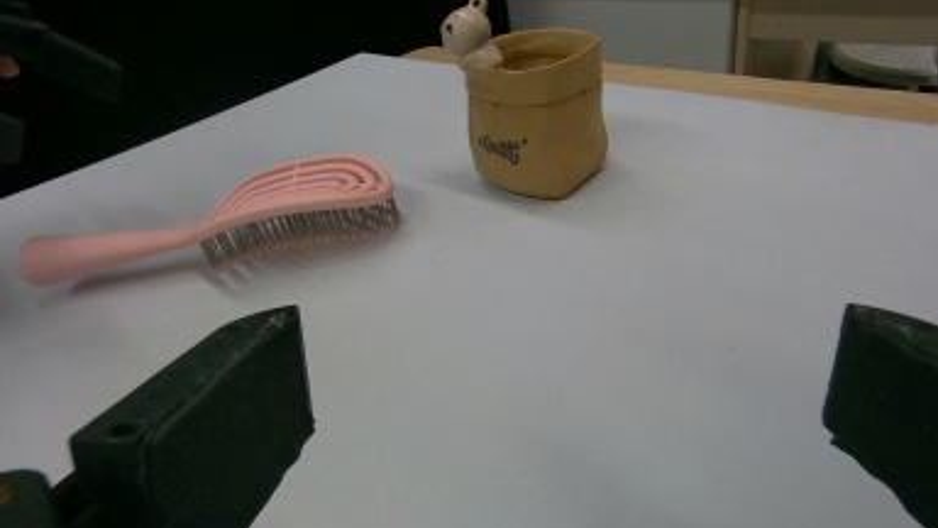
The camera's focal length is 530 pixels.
**Not the length, the width: how wide is the tan cup at (538, 135)? Roughly is fine.**
0.07 m

**Need depth of the tan cup at (538, 135) from the camera. Roughly is fine.**
0.29 m

